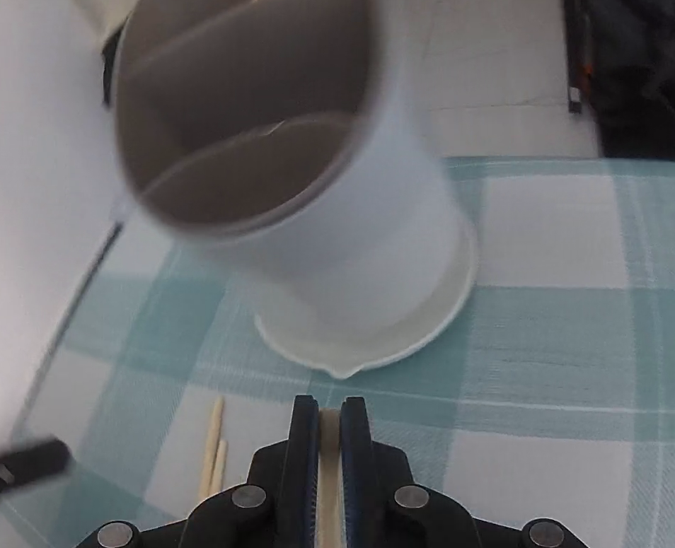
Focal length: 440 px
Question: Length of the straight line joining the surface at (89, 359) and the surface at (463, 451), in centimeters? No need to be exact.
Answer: I get 27 cm.

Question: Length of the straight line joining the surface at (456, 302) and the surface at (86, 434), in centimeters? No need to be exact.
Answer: I get 25 cm.

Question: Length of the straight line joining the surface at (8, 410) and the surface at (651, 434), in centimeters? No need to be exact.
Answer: I get 115 cm.

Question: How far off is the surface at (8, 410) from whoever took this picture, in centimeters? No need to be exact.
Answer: Close to 79 cm.

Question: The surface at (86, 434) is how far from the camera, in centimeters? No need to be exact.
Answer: The surface at (86, 434) sits about 25 cm away.

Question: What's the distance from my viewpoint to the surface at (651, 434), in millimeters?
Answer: 136 mm or so.

